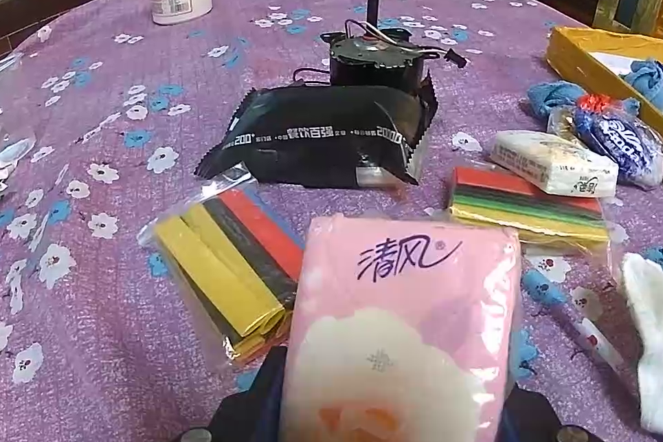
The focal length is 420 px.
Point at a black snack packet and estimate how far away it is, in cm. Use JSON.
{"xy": [312, 137], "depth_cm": 20.4}
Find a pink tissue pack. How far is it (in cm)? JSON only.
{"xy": [405, 311], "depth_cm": 9.5}
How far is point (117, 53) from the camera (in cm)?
38.0
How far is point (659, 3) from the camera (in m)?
1.514
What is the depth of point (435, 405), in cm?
8.6
